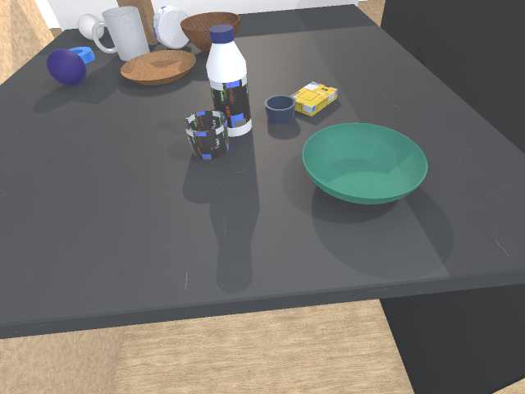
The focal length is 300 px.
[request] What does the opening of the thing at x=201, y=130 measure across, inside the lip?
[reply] 51 millimeters.
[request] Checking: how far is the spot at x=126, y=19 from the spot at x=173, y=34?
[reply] 101 millimeters.
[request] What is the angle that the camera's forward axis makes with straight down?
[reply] 44°.
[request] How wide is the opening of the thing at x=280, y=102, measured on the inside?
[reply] 41 millimeters.
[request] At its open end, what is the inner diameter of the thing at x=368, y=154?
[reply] 134 millimeters.
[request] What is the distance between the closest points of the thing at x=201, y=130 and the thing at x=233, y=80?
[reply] 7 millimeters.
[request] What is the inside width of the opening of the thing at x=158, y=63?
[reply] 150 millimeters.
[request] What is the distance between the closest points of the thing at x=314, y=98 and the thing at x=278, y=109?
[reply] 5 millimeters.
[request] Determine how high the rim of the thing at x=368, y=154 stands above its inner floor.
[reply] 33 millimeters.
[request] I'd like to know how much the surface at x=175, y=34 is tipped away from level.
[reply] 90°.
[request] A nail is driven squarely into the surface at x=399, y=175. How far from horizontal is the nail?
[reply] 55°.
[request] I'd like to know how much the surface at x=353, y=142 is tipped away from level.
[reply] 42°.
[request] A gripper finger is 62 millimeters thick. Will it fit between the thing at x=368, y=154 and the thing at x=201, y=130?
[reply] Yep.
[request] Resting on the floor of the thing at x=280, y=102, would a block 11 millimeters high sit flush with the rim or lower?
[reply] Yep.
